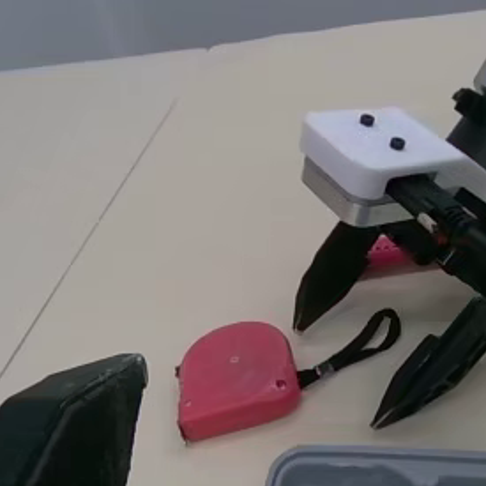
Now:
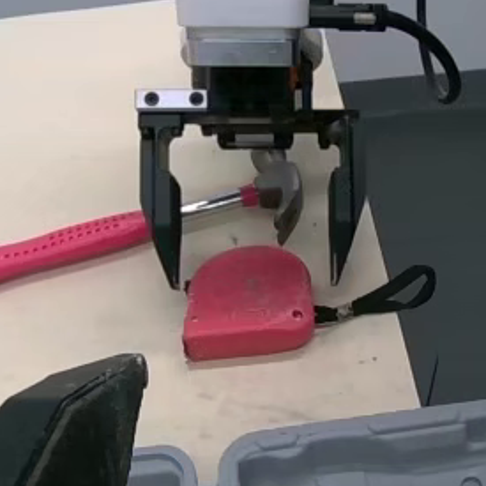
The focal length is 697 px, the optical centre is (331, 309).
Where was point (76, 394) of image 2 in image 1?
on the gripper
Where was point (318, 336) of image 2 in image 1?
out of view
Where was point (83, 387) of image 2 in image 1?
on the gripper
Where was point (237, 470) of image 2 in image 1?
out of view
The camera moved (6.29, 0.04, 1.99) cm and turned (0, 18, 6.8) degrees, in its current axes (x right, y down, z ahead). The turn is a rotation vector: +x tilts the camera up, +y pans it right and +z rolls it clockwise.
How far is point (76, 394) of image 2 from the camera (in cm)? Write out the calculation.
In image 1: it moves with the camera, so can't triangulate
Depth ≈ 7.8 cm
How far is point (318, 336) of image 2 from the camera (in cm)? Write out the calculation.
In image 1: out of view, so can't triangulate
Depth ≈ 31.6 cm
